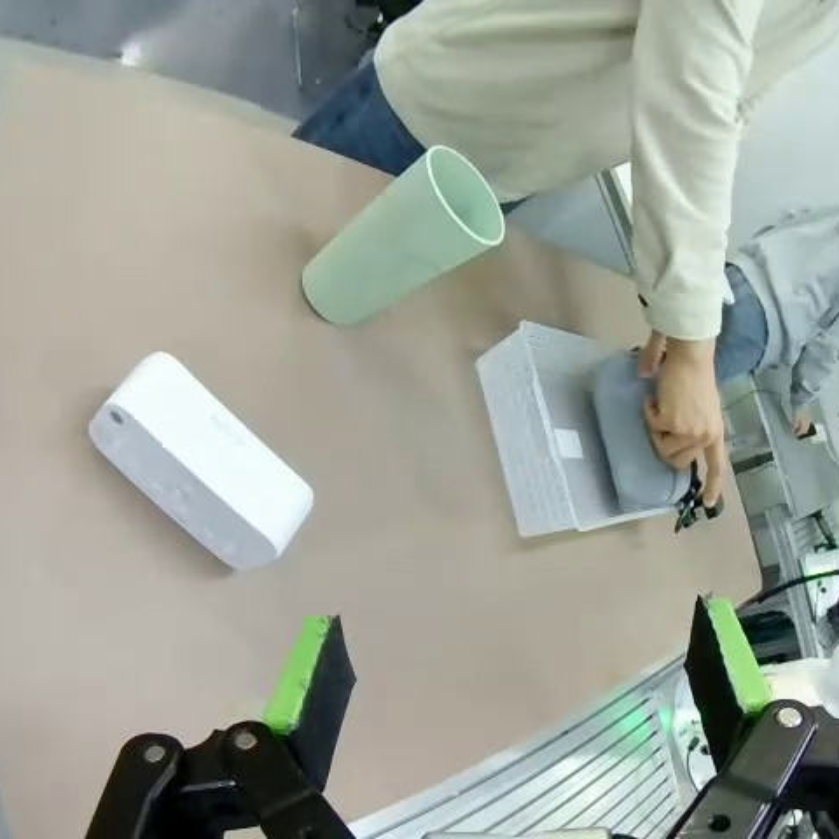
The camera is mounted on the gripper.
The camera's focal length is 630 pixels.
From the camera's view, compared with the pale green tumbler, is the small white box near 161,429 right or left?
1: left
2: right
1
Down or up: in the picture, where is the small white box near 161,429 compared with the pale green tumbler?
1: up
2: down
2
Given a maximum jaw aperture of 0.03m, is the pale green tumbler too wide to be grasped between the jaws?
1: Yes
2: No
1
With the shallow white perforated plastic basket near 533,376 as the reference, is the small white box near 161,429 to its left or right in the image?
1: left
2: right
1
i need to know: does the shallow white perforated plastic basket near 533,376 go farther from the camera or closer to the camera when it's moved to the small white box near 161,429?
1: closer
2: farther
1
